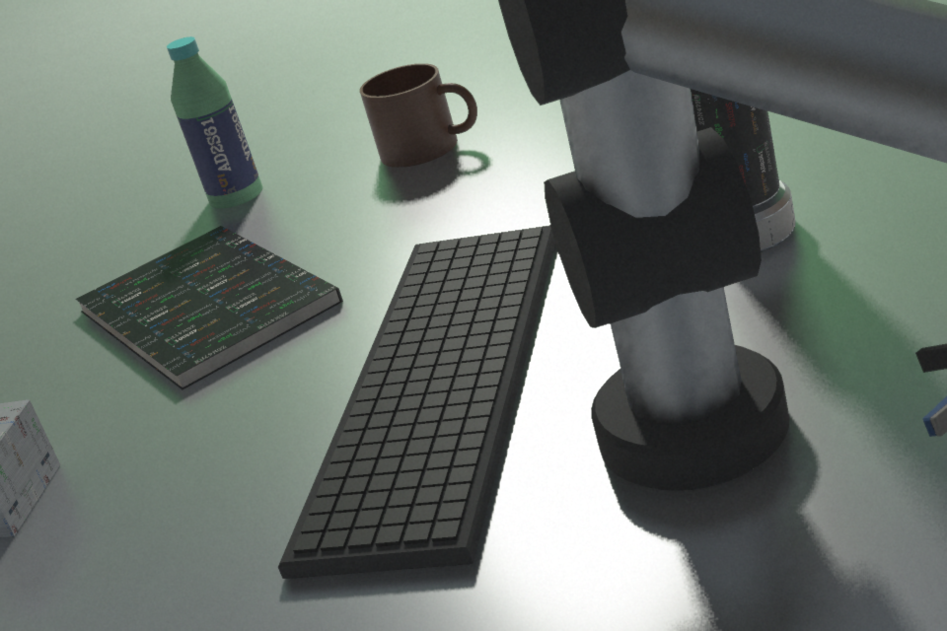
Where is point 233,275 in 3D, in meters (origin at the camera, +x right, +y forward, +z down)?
(-0.221, 1.337, -0.037)

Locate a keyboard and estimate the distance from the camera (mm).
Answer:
(427,412), 1046 mm

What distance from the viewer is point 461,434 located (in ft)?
3.335

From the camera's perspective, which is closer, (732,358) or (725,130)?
(732,358)

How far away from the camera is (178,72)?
4.806 ft

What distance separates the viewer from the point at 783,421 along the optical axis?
3.065 ft

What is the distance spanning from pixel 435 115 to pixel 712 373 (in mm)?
646

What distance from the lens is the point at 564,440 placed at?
1.004 meters

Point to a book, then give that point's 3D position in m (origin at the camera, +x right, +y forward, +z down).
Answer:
(207, 305), at (-0.237, 1.296, -0.009)

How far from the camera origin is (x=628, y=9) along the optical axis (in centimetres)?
76.3

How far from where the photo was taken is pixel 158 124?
5.953ft

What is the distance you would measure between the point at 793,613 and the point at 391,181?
77.8cm

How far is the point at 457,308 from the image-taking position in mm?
1171

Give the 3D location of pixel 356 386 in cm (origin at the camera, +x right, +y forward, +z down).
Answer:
(-8.9, 110.9, 5.5)

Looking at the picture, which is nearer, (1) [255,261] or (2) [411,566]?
(2) [411,566]

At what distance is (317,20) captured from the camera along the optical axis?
203.8 centimetres

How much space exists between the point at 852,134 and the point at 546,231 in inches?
21.05

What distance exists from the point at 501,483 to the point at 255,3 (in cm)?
139.6

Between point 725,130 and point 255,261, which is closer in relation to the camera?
point 725,130
